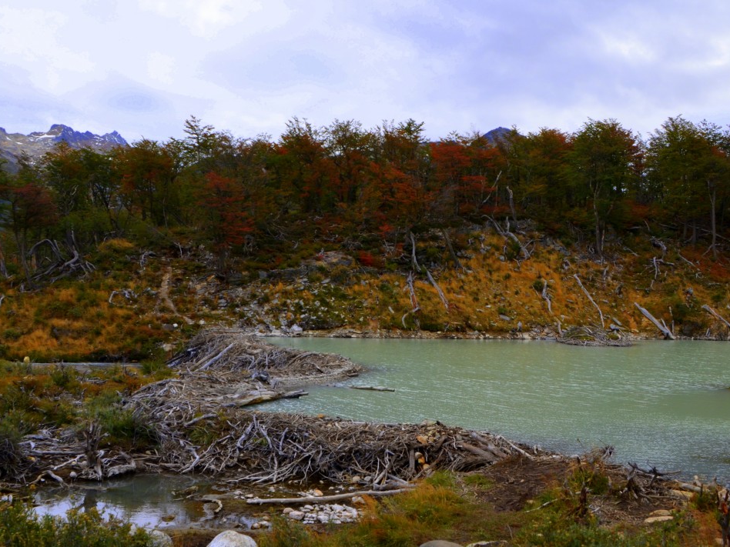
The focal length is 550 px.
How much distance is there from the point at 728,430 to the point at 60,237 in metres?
39.5

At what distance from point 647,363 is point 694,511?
1794 centimetres

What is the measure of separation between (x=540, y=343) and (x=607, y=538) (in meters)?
26.7

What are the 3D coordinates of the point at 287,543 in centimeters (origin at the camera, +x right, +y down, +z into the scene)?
(-78, 270, 542)

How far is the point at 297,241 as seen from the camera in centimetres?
4193

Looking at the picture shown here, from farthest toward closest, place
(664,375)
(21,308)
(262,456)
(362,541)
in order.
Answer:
(21,308)
(664,375)
(262,456)
(362,541)

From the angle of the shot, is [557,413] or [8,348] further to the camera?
[8,348]

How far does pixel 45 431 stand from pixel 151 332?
53.0 ft

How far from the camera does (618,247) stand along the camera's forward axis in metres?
43.4

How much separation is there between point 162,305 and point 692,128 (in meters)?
43.4

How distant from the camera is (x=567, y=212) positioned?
44.6 metres

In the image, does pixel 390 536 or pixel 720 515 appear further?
pixel 390 536

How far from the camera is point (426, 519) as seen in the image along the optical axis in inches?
254

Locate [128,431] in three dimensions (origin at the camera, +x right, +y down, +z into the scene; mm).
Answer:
(-4449, 2974, 10086)

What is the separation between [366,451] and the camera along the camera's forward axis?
941 cm

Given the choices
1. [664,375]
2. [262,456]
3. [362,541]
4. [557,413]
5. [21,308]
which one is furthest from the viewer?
[21,308]

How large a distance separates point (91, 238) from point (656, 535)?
1663 inches

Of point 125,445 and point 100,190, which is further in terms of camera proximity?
point 100,190

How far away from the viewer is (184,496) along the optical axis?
8.07 metres

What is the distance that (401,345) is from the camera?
28377 millimetres

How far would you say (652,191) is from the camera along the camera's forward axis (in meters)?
49.4

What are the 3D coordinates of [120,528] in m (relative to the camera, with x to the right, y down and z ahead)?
(-2.27, 2.37, 4.96)

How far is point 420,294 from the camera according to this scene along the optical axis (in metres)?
36.0
